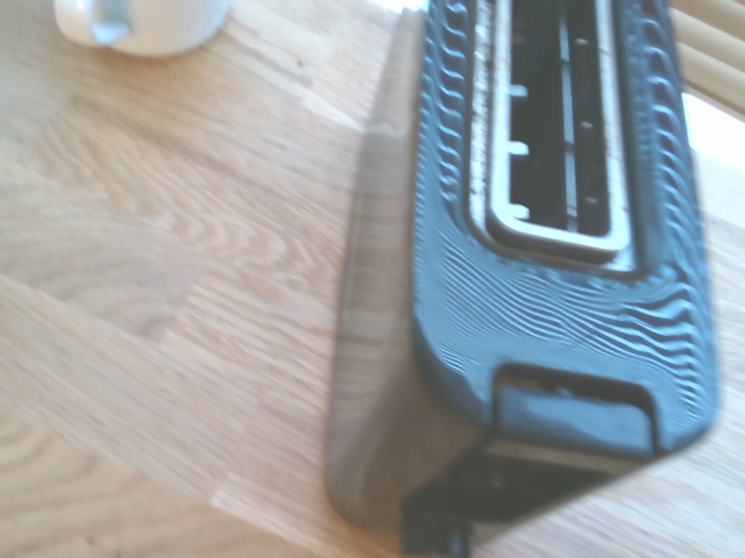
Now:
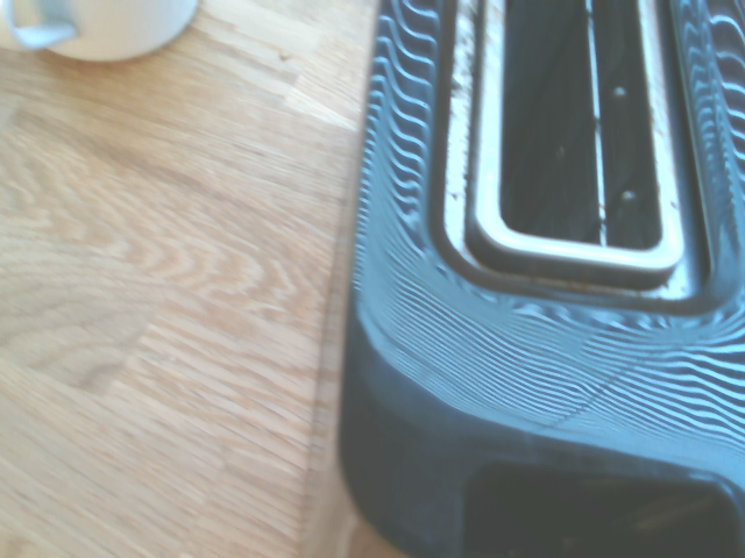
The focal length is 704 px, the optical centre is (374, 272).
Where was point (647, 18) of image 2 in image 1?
[610, 71]
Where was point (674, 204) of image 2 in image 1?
[624, 208]
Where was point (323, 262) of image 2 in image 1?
[336, 242]
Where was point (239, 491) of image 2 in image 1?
[270, 421]
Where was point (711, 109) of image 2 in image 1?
[648, 146]
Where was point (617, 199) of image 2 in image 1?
[581, 201]
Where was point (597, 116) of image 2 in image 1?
[571, 142]
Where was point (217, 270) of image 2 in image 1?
[248, 244]
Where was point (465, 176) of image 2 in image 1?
[483, 179]
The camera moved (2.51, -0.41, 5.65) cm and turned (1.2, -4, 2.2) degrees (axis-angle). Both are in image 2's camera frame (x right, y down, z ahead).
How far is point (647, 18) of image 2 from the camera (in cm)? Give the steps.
Match in image 1: (610, 71)
Lens distortion: small
Without the rotation = (610, 71) rotated by (-1.2, 4, -2.2) degrees = (657, 72)
Shift in y = 72 − 18 = 54 px
Pixels from centre = 72 − 272 = -200 px
Depth = (focal length × move down − pixels from centre × move ahead) ÷ shift = (704 × (-0.41) − (-200) × 5.65) ÷ 54 = (-288.64 − (-1130)) ÷ 54 = 841.36 ÷ 54 = 15.6 cm
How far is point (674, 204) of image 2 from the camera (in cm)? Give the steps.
Match in image 1: (624, 208)
Lens distortion: small
Without the rotation = (624, 208) rotated by (-1.2, 4, -2.2) degrees = (678, 211)
Shift in y = 211 − 204 = 7 px, too small to triangulate
Depth ≈ 13.0 cm
